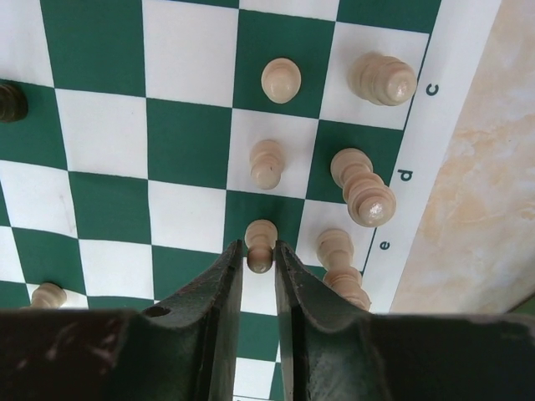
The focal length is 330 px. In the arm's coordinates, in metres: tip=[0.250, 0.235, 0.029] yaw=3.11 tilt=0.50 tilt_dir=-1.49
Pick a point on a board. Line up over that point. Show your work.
Board: pixel (127, 191)
Going straight down, the gripper lands at: (259, 247)
Gap right in the image: about -0.064 m
Gap up in the image: about 0.020 m
Image right, in the arm's axes = (cos(yaw), sin(yaw)) = (cos(3.11), sin(3.11)) = (-1.000, 0.032)
Image up, in the arm's axes = (-sin(yaw), cos(yaw)) = (-0.032, -1.000)
Move = gap right * image right + gap up * image up = -0.064 * (-1.000, 0.032) + 0.020 * (-0.032, -1.000) = (0.063, -0.022) m
Goal = tip + move = (0.250, 0.235) + (0.063, -0.022) = (0.313, 0.213) m
Distance to move = sqrt(0.063^2 + (-0.022)^2) = 0.067 m
Lined up before the move (within 0.02 m)? 0.067 >= 0.02, so no
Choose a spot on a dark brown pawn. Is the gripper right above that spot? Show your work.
Dark brown pawn: pixel (13, 104)
Going straight down, the gripper lands at: (259, 247)
Gap right in the image: about -0.102 m
Gap up in the image: about 0.061 m
Image right, in the arm's axes = (cos(yaw), sin(yaw)) = (cos(3.11), sin(3.11)) = (-1.000, 0.032)
Image up, in the arm's axes = (-sin(yaw), cos(yaw)) = (-0.032, -1.000)
Move = gap right * image right + gap up * image up = -0.102 * (-1.000, 0.032) + 0.061 * (-0.032, -1.000) = (0.100, -0.064) m
Goal = tip + move = (0.250, 0.235) + (0.100, -0.064) = (0.350, 0.171) m
Distance to move = sqrt(0.100^2 + (-0.064)^2) = 0.119 m
Lined up (within 0.02 m)? 0.119 >= 0.02, so no
